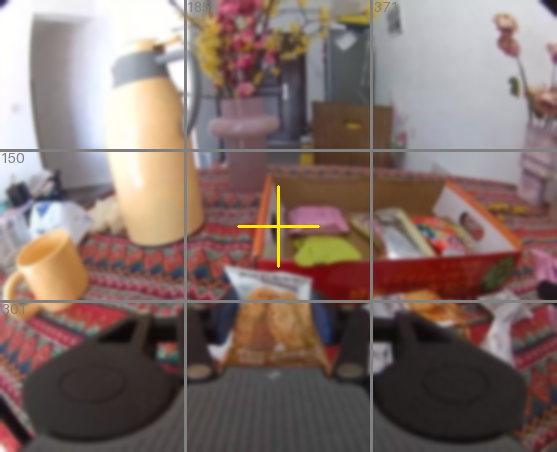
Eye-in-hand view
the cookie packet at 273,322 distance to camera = 12.1 cm.
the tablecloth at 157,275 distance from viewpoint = 31.1 cm.
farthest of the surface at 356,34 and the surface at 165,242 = The surface at 356,34.
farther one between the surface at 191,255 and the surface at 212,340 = The surface at 191,255.
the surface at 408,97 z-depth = 169.5 cm.
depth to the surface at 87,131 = 256.7 cm.
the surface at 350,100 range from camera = 270.5 cm.
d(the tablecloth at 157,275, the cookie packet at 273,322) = 24.4 cm.
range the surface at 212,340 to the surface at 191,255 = 27.2 cm.
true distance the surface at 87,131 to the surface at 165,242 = 344.9 cm.
